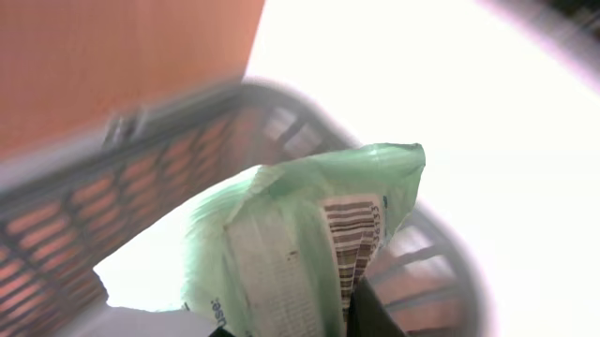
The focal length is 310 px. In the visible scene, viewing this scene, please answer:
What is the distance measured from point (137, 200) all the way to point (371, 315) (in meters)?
0.27

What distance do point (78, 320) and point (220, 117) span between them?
0.28m

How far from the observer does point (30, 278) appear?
241 millimetres

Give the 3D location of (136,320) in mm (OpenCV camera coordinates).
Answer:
(-196, 181, 358)

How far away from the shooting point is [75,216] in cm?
23.4

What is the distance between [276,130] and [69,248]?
21.9 centimetres

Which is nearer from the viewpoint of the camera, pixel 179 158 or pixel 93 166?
pixel 93 166

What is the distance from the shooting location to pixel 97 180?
22.8 cm

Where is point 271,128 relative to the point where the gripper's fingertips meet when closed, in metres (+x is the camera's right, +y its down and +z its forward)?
(-0.033, -0.079, 0.250)

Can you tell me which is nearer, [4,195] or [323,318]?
[323,318]

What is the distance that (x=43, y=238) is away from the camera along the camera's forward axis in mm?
224

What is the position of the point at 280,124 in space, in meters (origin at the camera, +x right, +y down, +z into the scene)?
(-0.023, -0.049, 0.341)

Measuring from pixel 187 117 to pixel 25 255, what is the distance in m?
0.16

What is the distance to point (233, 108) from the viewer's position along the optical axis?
30.1 centimetres

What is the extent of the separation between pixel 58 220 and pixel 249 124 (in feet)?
0.62

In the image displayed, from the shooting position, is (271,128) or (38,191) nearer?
(38,191)

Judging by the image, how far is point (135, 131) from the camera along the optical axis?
0.756 ft

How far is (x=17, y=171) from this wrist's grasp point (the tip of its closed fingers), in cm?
20.0

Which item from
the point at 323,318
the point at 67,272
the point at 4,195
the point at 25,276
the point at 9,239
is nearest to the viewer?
the point at 323,318

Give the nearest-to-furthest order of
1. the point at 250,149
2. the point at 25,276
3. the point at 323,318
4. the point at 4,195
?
the point at 323,318 < the point at 4,195 < the point at 25,276 < the point at 250,149

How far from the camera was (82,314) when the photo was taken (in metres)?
0.34

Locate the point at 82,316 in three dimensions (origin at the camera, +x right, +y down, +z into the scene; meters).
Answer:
(-0.245, 0.166, 0.337)

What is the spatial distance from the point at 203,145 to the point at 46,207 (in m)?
0.13

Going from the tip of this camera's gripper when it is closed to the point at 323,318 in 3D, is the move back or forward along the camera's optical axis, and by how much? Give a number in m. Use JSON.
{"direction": "back", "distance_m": 0.035}

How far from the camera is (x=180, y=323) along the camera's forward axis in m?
0.37

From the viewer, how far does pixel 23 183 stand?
0.620 ft

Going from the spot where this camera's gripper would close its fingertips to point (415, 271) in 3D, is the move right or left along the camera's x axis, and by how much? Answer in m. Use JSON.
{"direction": "right", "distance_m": 0.117}
